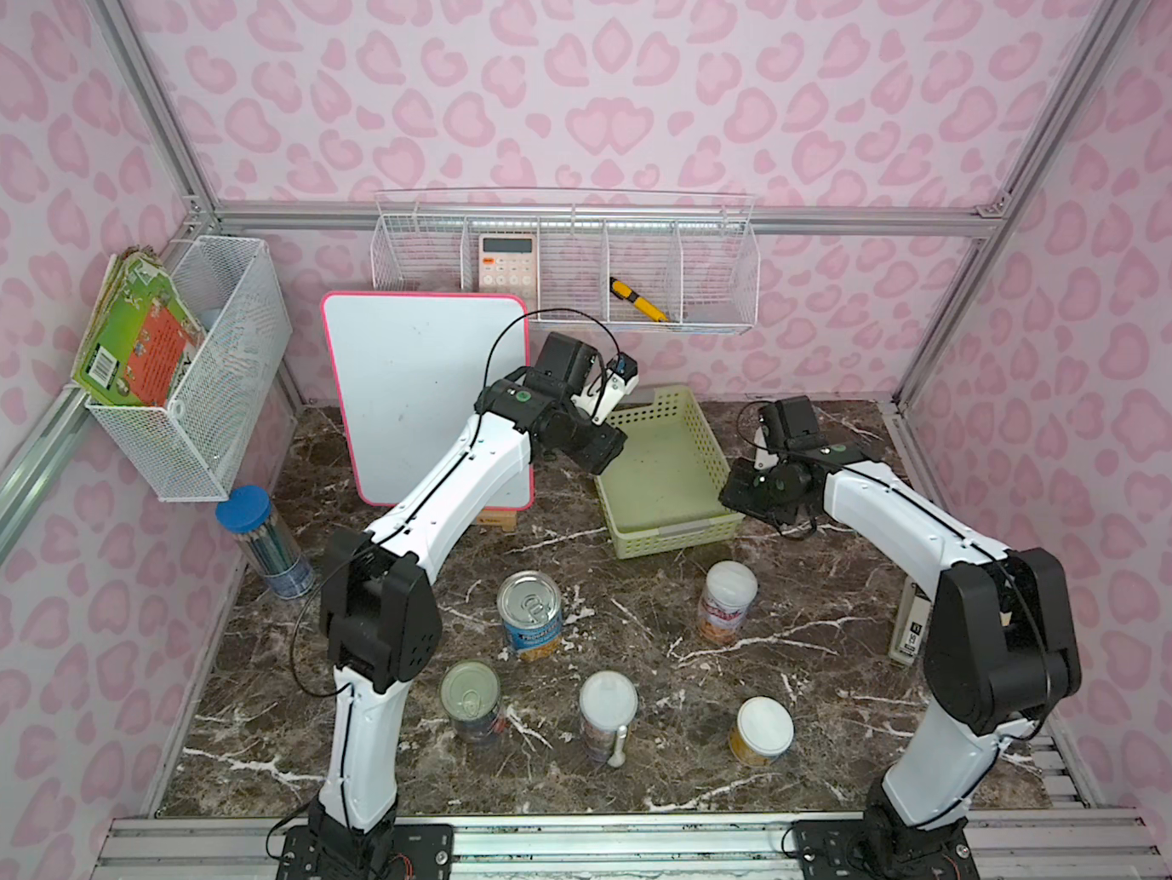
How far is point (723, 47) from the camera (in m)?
0.82
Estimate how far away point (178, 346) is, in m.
0.81
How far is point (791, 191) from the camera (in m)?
0.96
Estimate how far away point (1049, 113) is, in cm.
85.9
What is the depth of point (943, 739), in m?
0.56
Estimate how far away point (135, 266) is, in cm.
71.9
